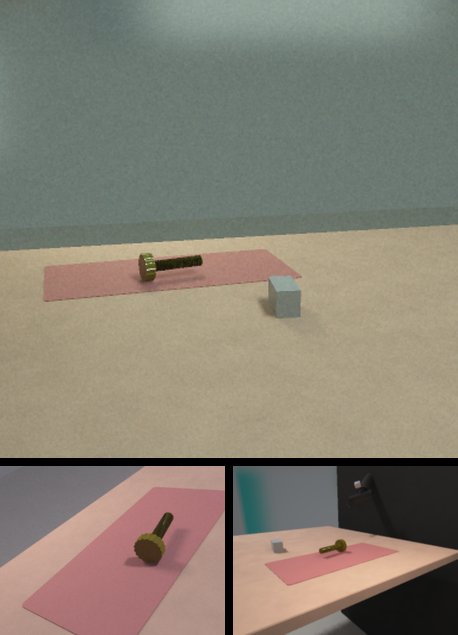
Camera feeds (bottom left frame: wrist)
> Let me know the depth of the bolt located at (153, 544). Measure in m. Return JSON.
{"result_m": 0.394}
> Estimate how far point (206, 610) lies from point (152, 623) in the physical scene. Measure in m. Return JSON.
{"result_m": 0.070}
> depth of point (80, 589)
Measure in m. Return JSON.
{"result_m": 0.411}
> Measured from the camera, is point (204, 562) farther than point (105, 550)? Return JSON.
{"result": false}
